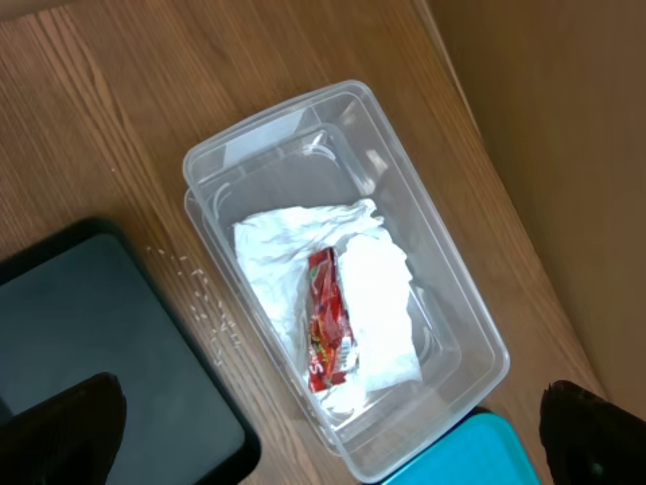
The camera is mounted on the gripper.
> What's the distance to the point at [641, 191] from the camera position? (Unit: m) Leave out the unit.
0.415
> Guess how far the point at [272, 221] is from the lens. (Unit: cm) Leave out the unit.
44.8
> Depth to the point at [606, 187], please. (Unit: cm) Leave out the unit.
44.7
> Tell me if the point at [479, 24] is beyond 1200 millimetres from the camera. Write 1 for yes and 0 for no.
0
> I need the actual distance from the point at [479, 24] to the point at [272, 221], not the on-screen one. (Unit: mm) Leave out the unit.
339
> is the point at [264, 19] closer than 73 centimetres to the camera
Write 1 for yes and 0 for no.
1
